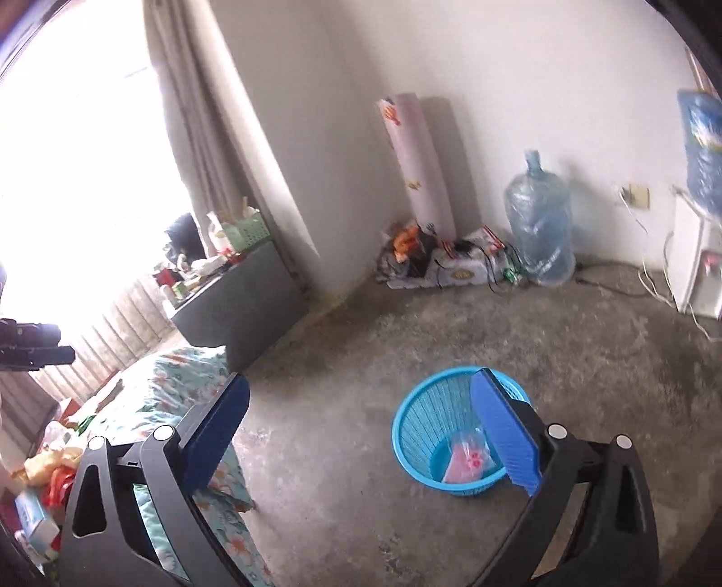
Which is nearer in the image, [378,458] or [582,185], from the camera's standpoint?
[378,458]

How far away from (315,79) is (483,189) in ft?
3.171

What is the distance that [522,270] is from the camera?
37.41 inches

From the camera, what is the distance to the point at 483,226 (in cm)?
122.6

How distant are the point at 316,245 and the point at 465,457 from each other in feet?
3.368

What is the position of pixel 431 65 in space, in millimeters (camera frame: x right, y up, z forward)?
(320, 1015, 860)

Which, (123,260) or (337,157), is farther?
(123,260)

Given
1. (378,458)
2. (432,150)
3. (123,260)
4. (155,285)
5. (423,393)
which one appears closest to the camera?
(423,393)

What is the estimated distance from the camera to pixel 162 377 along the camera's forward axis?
0.421m

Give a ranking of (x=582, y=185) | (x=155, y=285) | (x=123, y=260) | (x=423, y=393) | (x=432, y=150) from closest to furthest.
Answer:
(x=423, y=393), (x=582, y=185), (x=432, y=150), (x=123, y=260), (x=155, y=285)

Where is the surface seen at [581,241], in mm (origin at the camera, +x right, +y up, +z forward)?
(961, 245, 890)

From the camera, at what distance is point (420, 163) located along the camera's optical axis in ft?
3.440

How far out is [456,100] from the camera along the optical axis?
36.02 inches

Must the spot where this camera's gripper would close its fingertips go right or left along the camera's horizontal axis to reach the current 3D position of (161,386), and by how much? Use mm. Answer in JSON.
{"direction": "left", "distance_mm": 361}

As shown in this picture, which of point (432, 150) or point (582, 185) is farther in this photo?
point (432, 150)

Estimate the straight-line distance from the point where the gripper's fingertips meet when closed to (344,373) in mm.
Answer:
852

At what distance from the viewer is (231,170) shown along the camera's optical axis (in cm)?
122.1

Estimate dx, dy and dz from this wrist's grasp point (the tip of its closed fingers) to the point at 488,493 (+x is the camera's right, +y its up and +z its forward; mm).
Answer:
(287, -393, 319)

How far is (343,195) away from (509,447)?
1.327 m

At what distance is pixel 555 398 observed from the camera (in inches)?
21.84

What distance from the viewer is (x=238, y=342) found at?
3.739ft

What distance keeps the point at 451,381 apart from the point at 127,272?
2445 millimetres

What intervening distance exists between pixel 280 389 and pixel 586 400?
1023 mm

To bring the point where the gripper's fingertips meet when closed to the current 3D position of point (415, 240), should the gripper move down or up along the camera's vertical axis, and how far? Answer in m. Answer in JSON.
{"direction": "up", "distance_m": 0.273}

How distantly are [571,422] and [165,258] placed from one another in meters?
1.964

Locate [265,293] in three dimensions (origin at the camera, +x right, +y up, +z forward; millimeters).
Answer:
(-420, 21, 1207)

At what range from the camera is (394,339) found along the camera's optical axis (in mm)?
999
